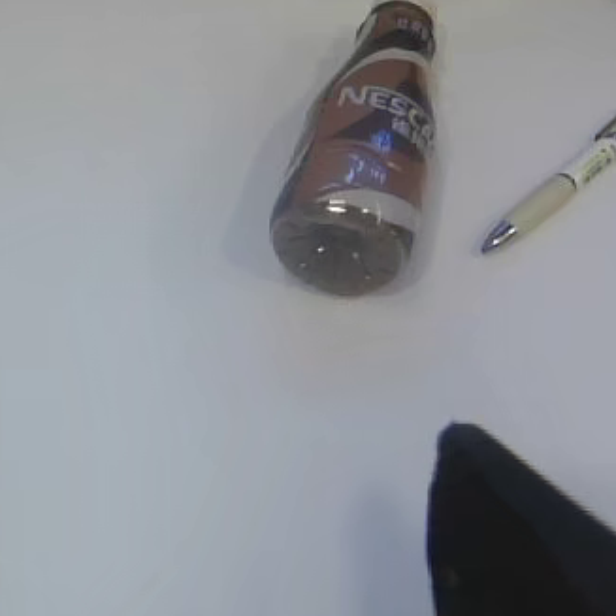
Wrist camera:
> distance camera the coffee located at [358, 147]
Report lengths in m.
About 0.370 metres.
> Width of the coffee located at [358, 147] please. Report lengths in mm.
About 54 millimetres.
